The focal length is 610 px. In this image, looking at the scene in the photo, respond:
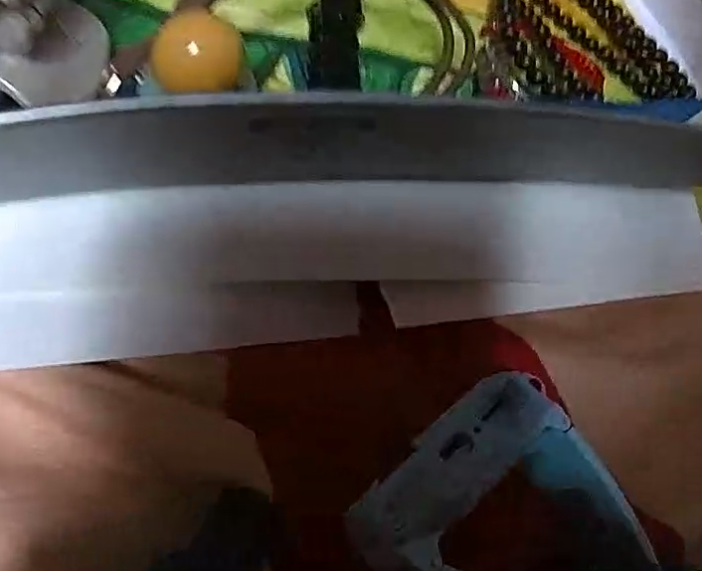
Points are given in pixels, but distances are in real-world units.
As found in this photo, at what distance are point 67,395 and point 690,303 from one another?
19.1 centimetres

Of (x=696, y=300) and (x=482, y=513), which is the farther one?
(x=696, y=300)

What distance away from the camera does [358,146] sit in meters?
0.12

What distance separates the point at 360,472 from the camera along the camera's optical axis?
0.13 m

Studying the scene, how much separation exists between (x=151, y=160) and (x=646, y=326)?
0.494ft

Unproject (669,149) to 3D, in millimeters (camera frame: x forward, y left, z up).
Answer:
(134, -78, 35)

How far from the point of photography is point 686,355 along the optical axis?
0.568 ft

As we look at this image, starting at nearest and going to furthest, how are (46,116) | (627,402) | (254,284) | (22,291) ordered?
(46,116)
(22,291)
(254,284)
(627,402)

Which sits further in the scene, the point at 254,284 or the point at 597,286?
the point at 597,286

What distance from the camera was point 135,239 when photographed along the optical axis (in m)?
0.12

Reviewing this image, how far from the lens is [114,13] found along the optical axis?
138 millimetres

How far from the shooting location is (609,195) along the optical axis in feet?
0.54

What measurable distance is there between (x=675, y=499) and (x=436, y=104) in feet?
0.41

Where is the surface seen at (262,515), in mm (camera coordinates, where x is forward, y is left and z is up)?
(99, 16, -39)

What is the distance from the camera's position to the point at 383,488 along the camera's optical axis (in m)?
0.11

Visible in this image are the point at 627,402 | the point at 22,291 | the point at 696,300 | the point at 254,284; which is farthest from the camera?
the point at 696,300

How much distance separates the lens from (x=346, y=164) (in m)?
0.12

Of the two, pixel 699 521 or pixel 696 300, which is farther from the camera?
pixel 696 300

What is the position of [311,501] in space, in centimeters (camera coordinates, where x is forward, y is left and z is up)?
(12.1, 0.9, -4.5)

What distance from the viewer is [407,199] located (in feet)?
0.45

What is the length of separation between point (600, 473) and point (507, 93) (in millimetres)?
97

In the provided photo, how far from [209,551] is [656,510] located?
0.398ft

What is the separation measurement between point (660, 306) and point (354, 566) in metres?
0.13
